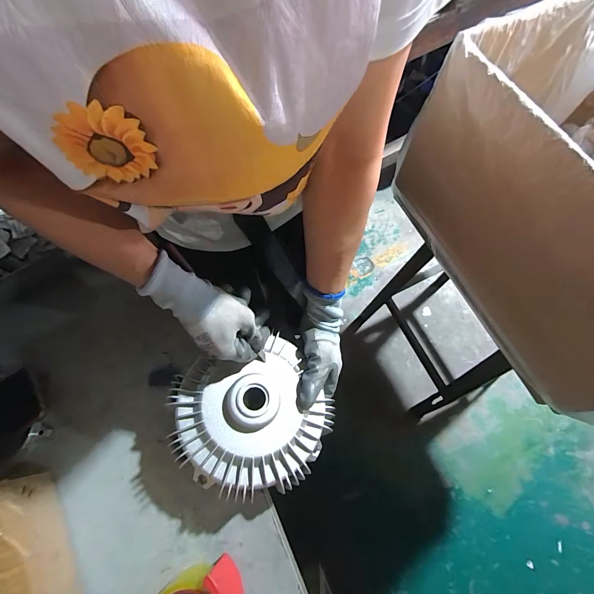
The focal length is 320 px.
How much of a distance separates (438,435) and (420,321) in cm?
40.0

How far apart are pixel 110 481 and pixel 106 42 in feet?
1.523

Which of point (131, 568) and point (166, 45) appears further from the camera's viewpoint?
point (131, 568)

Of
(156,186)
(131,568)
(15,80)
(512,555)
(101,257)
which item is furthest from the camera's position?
(512,555)

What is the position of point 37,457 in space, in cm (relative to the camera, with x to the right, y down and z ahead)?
(-33.4, 20.6, 40.5)

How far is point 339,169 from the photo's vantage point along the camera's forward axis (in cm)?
28.6

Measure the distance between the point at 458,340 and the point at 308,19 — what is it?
1208 millimetres

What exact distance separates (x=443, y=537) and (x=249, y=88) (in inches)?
49.11

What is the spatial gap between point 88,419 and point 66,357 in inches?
3.79

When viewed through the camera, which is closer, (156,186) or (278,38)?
(278,38)

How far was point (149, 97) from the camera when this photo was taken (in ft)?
0.430

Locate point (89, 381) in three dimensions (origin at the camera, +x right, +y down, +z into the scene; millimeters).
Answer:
(-292, 119, 444)

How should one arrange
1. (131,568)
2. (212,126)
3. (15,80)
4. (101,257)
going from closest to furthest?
(15,80), (212,126), (101,257), (131,568)

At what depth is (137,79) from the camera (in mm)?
125

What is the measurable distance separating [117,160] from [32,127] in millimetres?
32

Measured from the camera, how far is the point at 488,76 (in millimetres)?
332

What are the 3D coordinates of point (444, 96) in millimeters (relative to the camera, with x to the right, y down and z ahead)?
(180, -244, 384)

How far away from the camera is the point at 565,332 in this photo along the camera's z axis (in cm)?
34.8

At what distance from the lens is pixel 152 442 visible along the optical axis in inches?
16.09

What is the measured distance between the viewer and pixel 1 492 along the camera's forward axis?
0.319 metres

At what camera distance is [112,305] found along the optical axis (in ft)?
1.473

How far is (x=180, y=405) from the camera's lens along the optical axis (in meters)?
0.360

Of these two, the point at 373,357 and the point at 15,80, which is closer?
the point at 15,80
